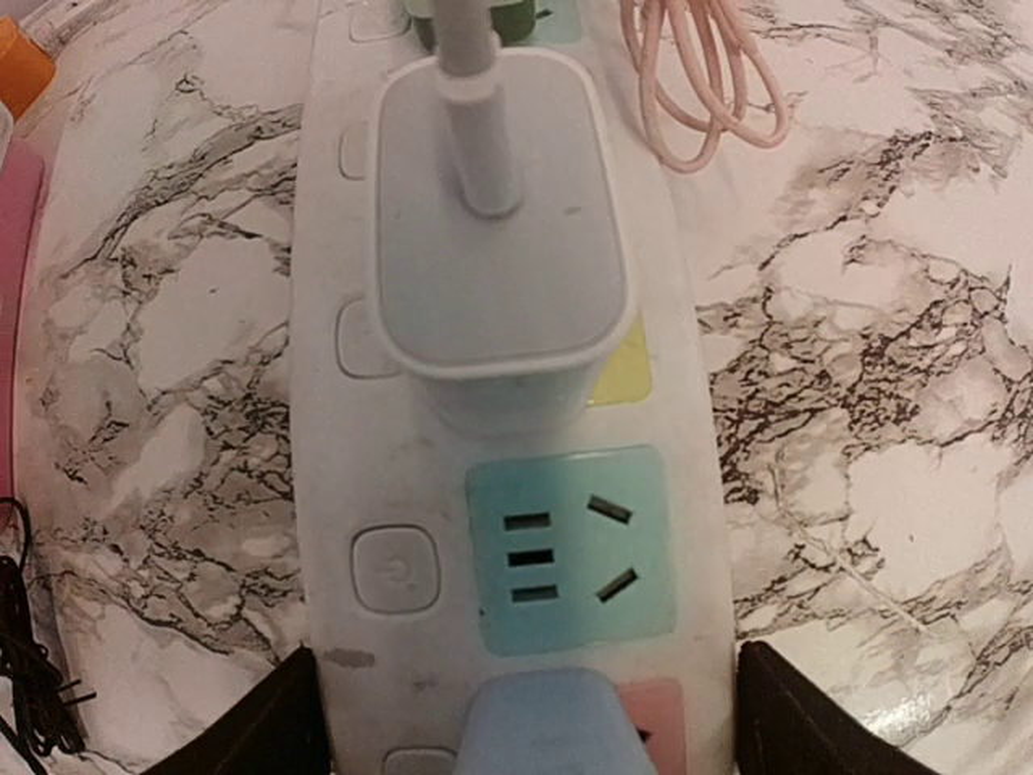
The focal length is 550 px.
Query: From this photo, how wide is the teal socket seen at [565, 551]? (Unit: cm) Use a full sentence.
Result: Width-wise, the teal socket seen at [565, 551] comes in at 3.4 cm.
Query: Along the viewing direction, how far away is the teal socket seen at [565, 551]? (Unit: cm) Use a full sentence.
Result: In this image, the depth of the teal socket seen at [565, 551] is roughly 9.1 cm.
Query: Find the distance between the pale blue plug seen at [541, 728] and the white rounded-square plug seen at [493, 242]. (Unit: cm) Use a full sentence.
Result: distance from the pale blue plug seen at [541, 728] to the white rounded-square plug seen at [493, 242] is roughly 6.4 cm
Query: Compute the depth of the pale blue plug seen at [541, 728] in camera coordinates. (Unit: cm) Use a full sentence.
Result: The depth of the pale blue plug seen at [541, 728] is 6.6 cm.
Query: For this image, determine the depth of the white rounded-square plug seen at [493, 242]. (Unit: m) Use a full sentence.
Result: From the viewpoint of this photo, the white rounded-square plug seen at [493, 242] is 0.061 m away.
